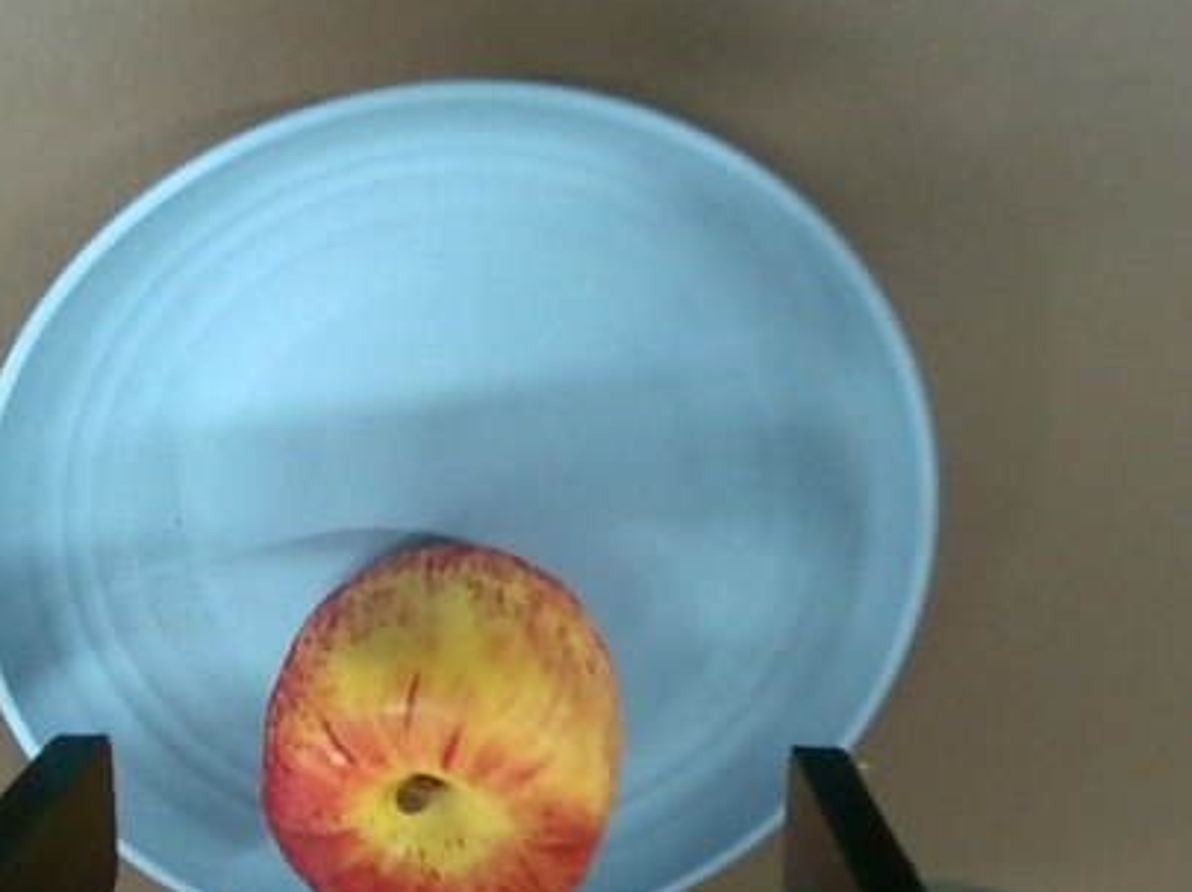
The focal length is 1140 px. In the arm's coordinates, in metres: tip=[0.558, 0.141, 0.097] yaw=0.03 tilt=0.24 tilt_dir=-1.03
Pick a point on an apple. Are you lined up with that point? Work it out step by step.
Apple: at (440, 766)
Going straight down, the gripper lands at: (436, 651)
Error right in the picture ≈ -0.001 m
Error up in the picture ≈ -0.019 m
Picture right, in the arm's axes = (cos(yaw), sin(yaw)) = (cos(0.03), sin(0.03)) = (1.000, 0.030)
Picture up, in the arm's axes = (-sin(yaw), cos(yaw)) = (-0.030, 1.000)
Move = error right * picture right + error up * picture up = -0.001 * (1.000, 0.030) + (-0.019) * (-0.030, 1.000) = (0.000, -0.019) m
Goal = tip + move = (0.558, 0.141) + (0.000, -0.019) = (0.558, 0.122) m
Distance to move = sqrt(0.000^2 + (-0.019)^2) = 0.019 m
Lined up (within 0.02 m)? 0.019 < 0.02, so yes
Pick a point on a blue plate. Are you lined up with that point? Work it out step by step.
Blue plate: at (531, 322)
Going straight down, the gripper lands at: (436, 651)
Error right in the picture ≈ 0.024 m
Error up in the picture ≈ 0.048 m
Picture right, in the arm's axes = (cos(yaw), sin(yaw)) = (cos(0.03), sin(0.03)) = (1.000, 0.030)
Picture up, in the arm's axes = (-sin(yaw), cos(yaw)) = (-0.030, 1.000)
Move = error right * picture right + error up * picture up = 0.024 * (1.000, 0.030) + 0.048 * (-0.030, 1.000) = (0.023, 0.049) m
Goal = tip + move = (0.558, 0.141) + (0.023, 0.049) = (0.581, 0.190) m
Distance to move = sqrt(0.023^2 + 0.049^2) = 0.054 m
Lined up (within 0.02 m)? 0.054 >= 0.02, so no
